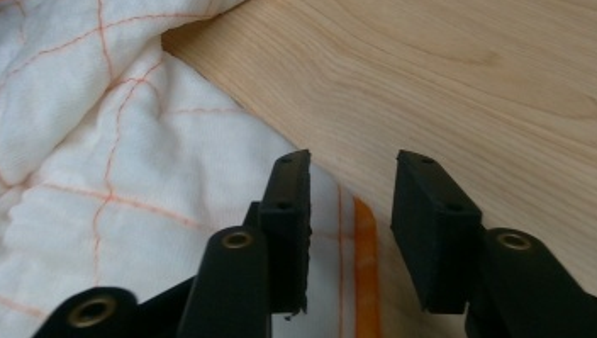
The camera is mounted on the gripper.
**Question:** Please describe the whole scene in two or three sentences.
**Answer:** A white cloth with thin orange lines lies rumpled on a surface with a light wood grain. Part of its edge has a broader orange band. The two dark jaws of a gripper extend into view from the bottom of the photo.

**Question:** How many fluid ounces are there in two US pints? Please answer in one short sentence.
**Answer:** Two US pints contain 32 US fluid ounces.

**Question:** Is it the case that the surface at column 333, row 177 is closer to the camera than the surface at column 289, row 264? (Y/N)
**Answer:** N.

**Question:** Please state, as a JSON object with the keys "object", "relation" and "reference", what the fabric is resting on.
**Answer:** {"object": "white cloth with orange lines", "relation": "on", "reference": "light wood-grain surface"}

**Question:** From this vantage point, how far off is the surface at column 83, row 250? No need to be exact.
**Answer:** Approx. 12 cm.

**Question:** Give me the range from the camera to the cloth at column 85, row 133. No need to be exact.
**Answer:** Approx. 13 cm.

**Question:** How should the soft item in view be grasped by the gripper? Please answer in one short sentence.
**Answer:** The gripper should gently pinch a raised fold or the free edge of the fabric and lift it slowly.

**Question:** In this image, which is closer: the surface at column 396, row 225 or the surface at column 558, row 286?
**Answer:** The surface at column 558, row 286.

